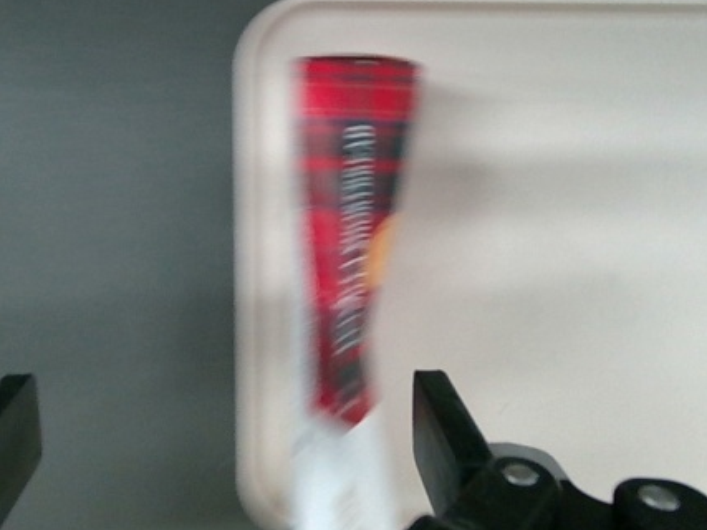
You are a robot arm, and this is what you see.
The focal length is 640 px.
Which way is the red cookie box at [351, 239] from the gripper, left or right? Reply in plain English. That's right.
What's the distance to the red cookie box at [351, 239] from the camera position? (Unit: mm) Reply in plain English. That's 202 millimeters.
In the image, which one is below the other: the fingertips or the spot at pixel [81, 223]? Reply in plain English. The fingertips appear below the spot at pixel [81, 223] in the image.
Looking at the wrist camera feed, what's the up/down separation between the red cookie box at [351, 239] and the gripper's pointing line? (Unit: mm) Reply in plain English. Should be 25 millimeters up.
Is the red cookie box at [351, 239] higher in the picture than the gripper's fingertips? Yes.
